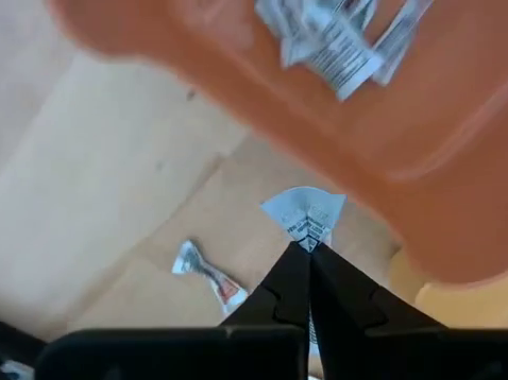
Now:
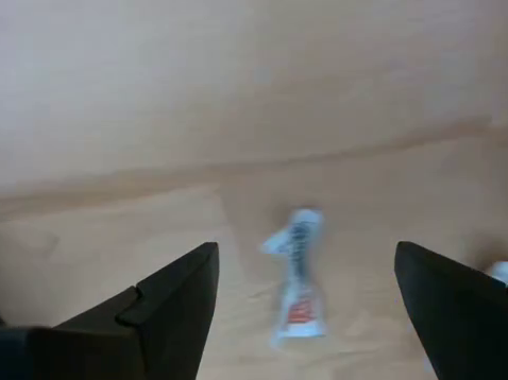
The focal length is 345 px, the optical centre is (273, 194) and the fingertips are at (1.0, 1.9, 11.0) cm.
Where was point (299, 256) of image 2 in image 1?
[198, 264]
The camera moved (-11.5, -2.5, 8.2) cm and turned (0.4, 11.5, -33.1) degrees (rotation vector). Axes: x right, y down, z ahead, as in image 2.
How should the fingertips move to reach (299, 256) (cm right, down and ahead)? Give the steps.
In image 1: (198, 264)
Lens distortion: small
Corrected for the turn = (198, 264) rotated by (-0.4, -11.5, 33.1) degrees = (95, 195)
Disparity in x = 95 - 299 = -204 px
Pixels from centre = 95 - 273 = -178 px
Depth = (focal length · move right - pixels from centre · move ahead) / disparity = (345 · (-11.5) - (-178) · 8.2) / (-204) = (-3967.5 - (-1459.6)) / (-204) = -2507.9 / (-204) = 12.3 cm
Right of the camera = (x - centre x) · depth / focal length = (299 - 273) · 12.3 / 345 = 0.9 cm
Down from the camera = (y - centre y) · depth / focal length = (256 - 194) · 12.3 / 345 = 2.2 cm
From the fingertips = (right, down, depth) - fingertips = (0.9, 2.2, 12.3) - (1.0, 1.9, 11.0) = (-0.1, 0.3, 1.3) cm
Is that point where the fingertips would close? maybe
